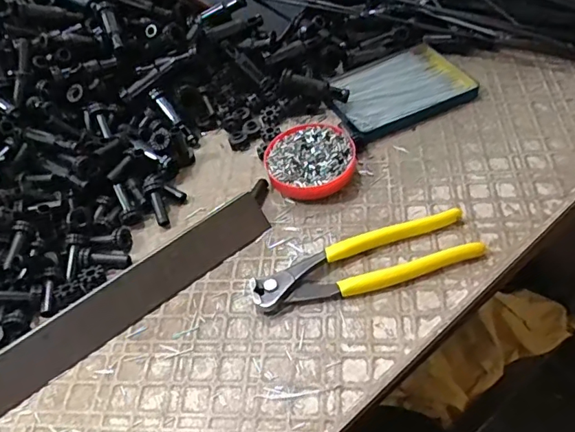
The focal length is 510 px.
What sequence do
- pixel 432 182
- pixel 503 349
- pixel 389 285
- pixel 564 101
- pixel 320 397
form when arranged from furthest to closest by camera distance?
pixel 503 349 → pixel 564 101 → pixel 432 182 → pixel 389 285 → pixel 320 397

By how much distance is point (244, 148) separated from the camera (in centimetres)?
49.1

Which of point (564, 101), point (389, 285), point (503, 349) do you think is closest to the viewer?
point (389, 285)

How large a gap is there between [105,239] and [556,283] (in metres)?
1.128

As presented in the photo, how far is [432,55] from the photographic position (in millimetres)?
552

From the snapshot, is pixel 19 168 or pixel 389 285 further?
pixel 19 168

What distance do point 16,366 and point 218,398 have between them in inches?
5.63

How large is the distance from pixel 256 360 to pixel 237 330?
0.094 feet

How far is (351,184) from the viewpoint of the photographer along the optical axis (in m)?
0.438

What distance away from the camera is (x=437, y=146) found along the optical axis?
459mm

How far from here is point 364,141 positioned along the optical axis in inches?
18.32

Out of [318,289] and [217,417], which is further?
[318,289]

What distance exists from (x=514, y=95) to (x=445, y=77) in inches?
2.74

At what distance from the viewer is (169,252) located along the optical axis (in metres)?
0.388

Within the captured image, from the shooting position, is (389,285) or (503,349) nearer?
(389,285)

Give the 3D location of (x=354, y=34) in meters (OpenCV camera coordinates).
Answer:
(0.075, -0.204, 0.571)

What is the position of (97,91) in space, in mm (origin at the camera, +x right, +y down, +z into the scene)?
(-187, -122, 498)

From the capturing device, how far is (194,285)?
1.278 ft

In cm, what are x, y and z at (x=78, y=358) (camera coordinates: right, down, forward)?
(-14.9, 10.1, 36.1)

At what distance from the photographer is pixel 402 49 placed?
562mm

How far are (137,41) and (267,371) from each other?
37.8cm

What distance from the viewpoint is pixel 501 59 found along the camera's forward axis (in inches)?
21.52

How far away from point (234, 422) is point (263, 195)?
0.645 feet
